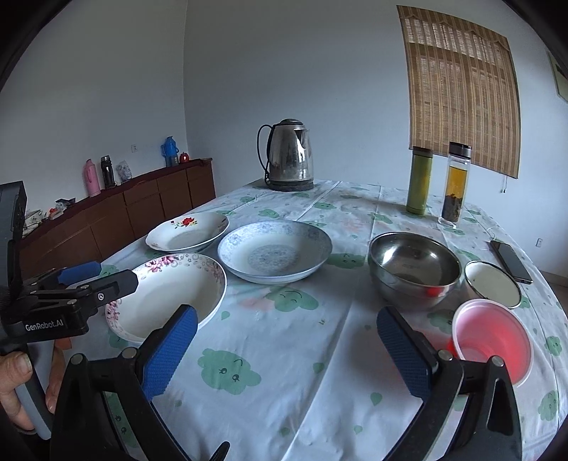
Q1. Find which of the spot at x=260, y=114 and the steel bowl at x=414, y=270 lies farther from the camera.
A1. the spot at x=260, y=114

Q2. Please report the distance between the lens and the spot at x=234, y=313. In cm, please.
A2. 24.8 centimetres

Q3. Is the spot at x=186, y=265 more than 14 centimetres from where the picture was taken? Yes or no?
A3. yes

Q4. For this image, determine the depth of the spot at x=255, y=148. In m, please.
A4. 2.105 metres

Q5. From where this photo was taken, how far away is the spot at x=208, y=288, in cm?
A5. 27.6 centimetres

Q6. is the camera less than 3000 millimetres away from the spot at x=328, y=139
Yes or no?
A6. yes

